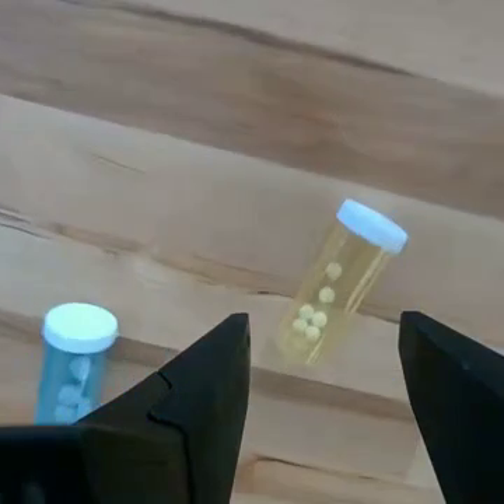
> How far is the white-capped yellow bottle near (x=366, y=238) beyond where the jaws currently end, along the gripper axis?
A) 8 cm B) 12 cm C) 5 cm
A
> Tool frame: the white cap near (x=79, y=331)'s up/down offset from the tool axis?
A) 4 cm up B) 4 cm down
B
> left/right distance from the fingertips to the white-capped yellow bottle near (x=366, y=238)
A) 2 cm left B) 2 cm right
B
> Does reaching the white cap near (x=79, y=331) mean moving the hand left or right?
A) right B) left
B
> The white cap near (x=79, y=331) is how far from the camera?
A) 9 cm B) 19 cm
B
